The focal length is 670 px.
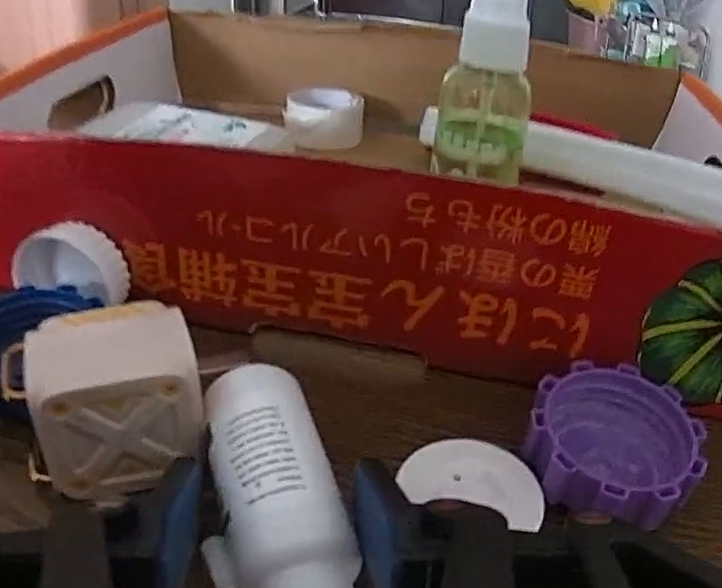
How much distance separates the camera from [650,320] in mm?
196

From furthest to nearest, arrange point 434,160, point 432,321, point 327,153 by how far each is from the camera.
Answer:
point 327,153 → point 434,160 → point 432,321

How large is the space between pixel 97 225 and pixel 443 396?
0.425 ft

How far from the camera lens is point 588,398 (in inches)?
7.55

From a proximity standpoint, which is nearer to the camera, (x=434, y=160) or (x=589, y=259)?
(x=589, y=259)

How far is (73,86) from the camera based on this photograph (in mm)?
306

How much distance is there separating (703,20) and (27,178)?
2127 mm

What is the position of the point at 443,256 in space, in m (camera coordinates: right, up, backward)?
(0.025, 0.011, -0.199)

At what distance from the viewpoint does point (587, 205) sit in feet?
0.59

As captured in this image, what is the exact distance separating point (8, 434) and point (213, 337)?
7.9cm

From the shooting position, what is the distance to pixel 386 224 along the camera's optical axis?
0.20 metres

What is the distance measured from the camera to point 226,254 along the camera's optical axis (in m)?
0.21

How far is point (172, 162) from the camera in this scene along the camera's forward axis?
0.20 m

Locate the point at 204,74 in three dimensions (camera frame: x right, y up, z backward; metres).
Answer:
(-0.100, 0.145, -0.417)

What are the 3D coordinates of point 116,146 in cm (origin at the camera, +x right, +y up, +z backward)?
(-7.5, 4.6, -19.6)

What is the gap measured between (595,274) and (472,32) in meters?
0.09

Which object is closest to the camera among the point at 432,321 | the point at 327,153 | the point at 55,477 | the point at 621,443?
the point at 55,477

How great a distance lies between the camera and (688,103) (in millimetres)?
346

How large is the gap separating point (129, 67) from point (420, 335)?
0.25m

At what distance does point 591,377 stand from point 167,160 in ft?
0.47

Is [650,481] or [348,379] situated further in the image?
[348,379]

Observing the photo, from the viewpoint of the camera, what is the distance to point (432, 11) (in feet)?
14.70
